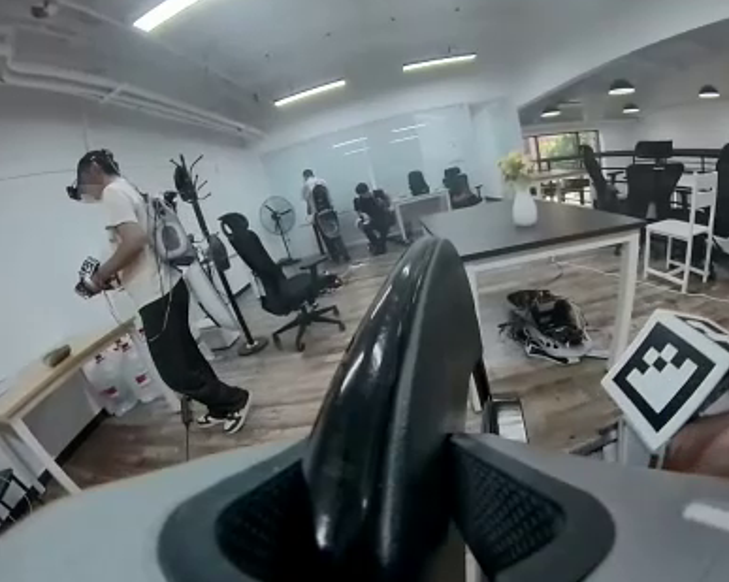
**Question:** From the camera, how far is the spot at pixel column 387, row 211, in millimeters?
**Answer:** I'd estimate 4847 mm.

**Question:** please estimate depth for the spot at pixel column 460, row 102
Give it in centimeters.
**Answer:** Close to 465.4 cm.

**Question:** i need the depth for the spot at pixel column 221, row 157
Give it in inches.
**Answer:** Approximately 175.1 in.

